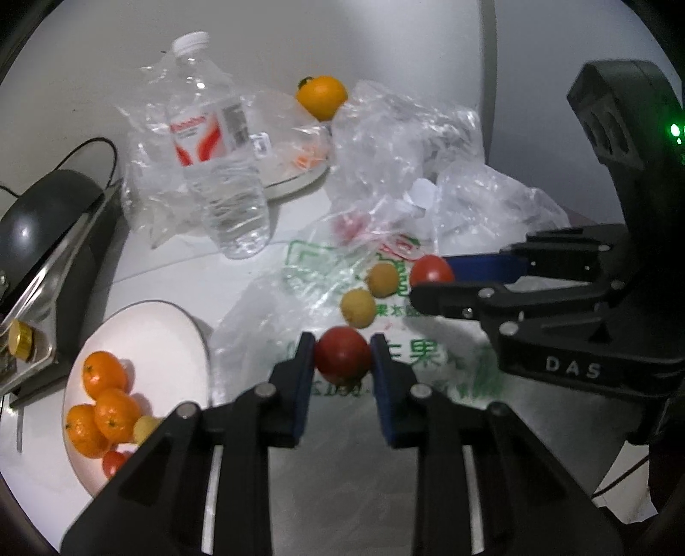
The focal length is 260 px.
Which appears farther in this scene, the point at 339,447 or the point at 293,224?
the point at 293,224

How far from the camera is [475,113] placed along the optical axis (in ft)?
0.585

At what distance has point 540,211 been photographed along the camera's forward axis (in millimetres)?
173

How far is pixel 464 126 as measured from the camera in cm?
17.8

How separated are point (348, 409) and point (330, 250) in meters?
0.126

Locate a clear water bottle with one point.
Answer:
(218,170)

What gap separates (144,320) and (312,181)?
25.8cm

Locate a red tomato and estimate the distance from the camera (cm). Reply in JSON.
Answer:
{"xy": [343, 360], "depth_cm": 10.4}

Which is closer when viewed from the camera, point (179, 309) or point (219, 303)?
point (179, 309)

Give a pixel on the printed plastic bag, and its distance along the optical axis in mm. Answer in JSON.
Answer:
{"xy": [428, 367], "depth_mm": 159}

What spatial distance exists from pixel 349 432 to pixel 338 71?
61.4 centimetres

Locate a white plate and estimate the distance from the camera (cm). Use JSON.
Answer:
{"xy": [158, 337], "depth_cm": 17.5}

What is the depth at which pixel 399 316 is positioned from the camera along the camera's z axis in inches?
7.47

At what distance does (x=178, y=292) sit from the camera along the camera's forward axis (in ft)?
0.756

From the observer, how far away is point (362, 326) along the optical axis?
0.182m

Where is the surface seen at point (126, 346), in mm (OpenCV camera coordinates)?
(-191, 63, 170)

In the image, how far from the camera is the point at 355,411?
0.144 metres

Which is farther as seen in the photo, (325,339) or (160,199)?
(160,199)

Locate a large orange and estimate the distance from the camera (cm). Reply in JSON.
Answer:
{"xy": [321, 96], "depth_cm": 37.8}

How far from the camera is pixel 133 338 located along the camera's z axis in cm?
17.4

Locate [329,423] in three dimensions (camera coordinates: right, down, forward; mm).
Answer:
(-7, 88, 140)

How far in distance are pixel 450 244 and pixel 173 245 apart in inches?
12.66
